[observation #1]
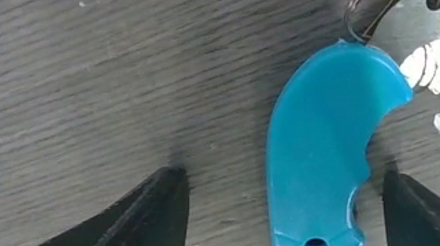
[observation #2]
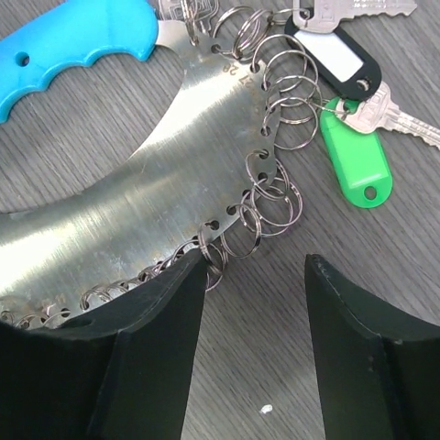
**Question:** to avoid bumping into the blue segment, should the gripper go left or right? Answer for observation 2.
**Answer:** Right

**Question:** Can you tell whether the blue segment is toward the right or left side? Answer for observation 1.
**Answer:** Right

